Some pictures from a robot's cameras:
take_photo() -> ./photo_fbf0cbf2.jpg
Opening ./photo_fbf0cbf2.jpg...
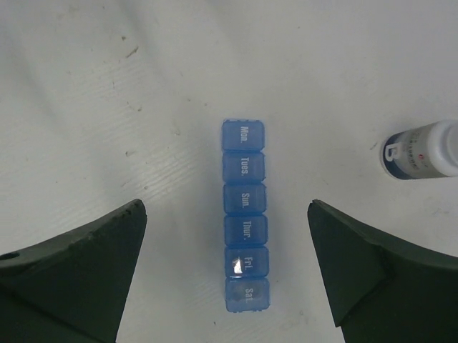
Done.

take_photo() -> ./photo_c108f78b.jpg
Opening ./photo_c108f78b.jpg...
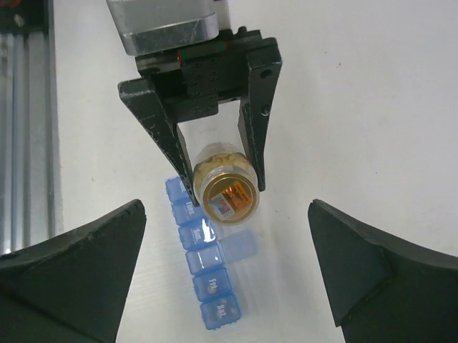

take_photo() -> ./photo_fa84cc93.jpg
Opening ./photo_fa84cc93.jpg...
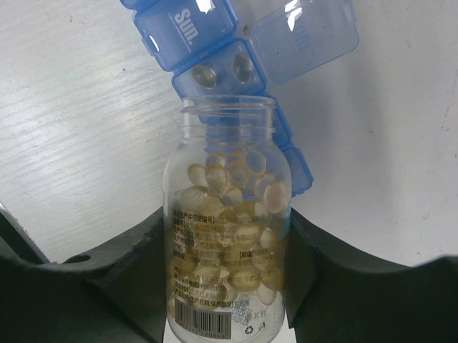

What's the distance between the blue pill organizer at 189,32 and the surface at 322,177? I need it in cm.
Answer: about 11 cm
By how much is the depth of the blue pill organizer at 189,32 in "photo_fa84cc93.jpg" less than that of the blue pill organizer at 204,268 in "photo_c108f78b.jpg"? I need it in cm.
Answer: 19 cm
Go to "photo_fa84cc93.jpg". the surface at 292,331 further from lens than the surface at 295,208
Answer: yes
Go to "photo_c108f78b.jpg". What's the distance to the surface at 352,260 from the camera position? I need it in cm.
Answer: about 10 cm
